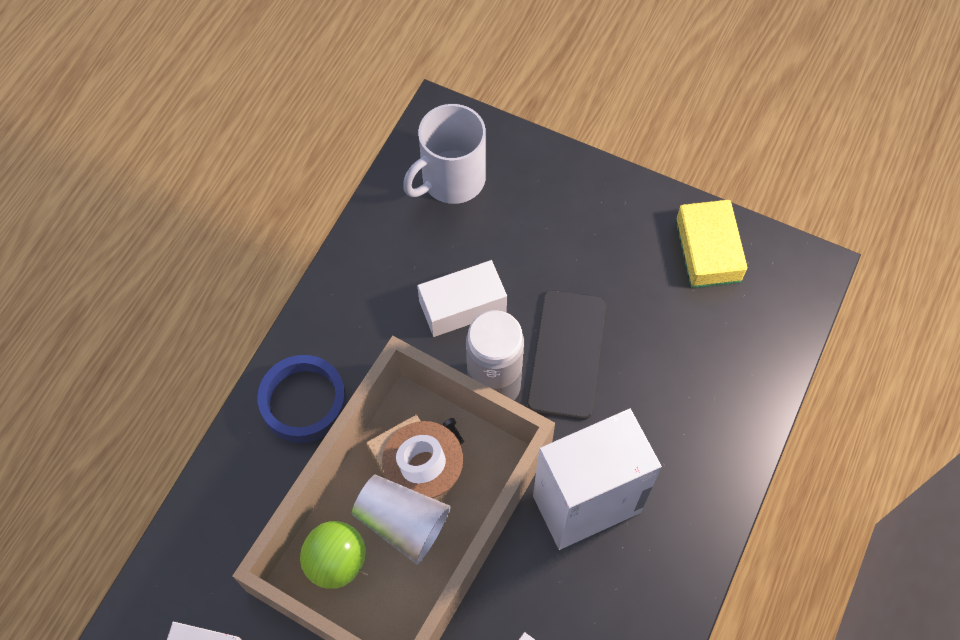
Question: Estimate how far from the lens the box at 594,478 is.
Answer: It's roughly 3.6 feet from the lens.

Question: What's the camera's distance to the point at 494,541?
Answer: The point at 494,541 sits about 4.0 feet away.

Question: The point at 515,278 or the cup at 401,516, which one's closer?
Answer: The cup at 401,516 sits closer.

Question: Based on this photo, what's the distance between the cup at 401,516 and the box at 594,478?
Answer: About 0.7 feet.

